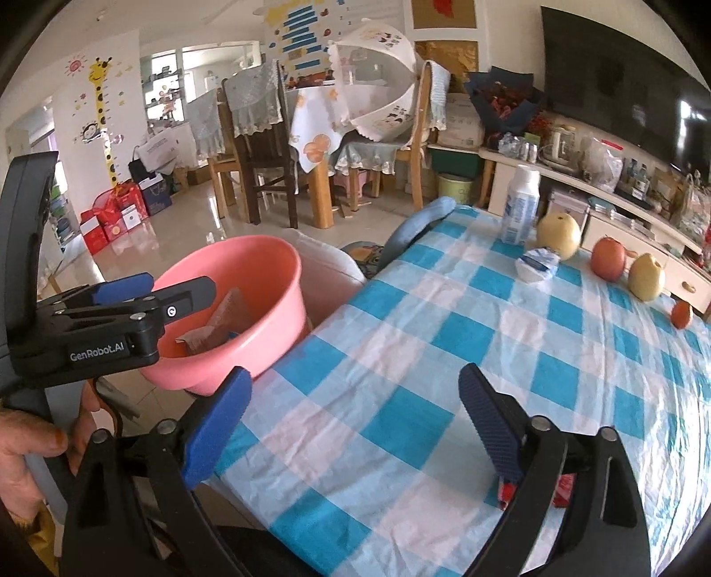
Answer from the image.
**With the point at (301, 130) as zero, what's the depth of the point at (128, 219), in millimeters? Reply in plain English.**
Taking the point at (301, 130) as the reference, the point at (128, 219) is farther away by 855 mm.

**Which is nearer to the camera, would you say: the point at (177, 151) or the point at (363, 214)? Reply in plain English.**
Of the point at (177, 151) and the point at (363, 214), the shallower in depth is the point at (363, 214).

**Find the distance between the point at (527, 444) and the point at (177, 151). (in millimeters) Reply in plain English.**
The direct distance between the point at (527, 444) and the point at (177, 151) works out to 3445 mm.

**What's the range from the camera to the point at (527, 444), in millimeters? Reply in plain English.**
Seen from the camera, the point at (527, 444) lies at a depth of 62 mm.

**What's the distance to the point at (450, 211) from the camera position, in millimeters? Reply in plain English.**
The range from the camera to the point at (450, 211) is 521 mm.

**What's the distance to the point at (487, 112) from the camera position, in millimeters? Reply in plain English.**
In camera coordinates, the point at (487, 112) has a depth of 1058 mm.

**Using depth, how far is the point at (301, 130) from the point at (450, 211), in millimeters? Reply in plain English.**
The point at (301, 130) and the point at (450, 211) sit about 926 mm from each other.

